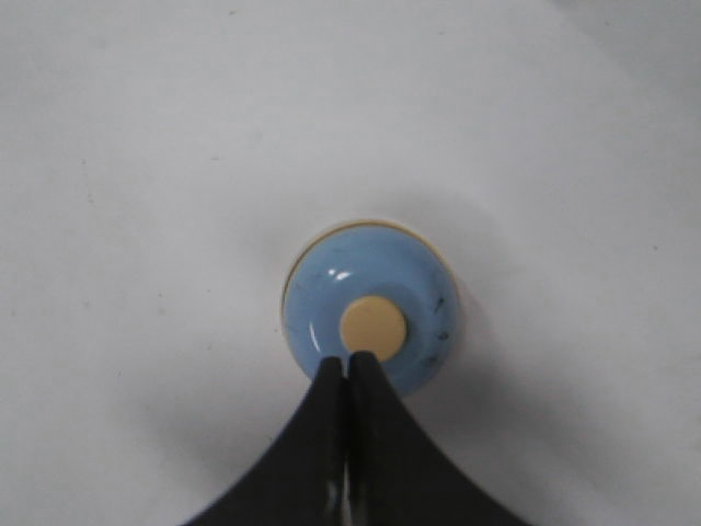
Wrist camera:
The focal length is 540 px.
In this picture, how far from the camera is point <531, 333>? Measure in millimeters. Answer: 204 millimetres
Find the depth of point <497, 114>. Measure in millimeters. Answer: 199 millimetres
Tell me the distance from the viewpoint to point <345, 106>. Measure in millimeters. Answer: 197 millimetres
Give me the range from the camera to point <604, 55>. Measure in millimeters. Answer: 200 millimetres
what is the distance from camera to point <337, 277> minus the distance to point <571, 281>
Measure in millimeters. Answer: -39 millimetres
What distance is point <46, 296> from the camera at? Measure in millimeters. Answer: 195 millimetres
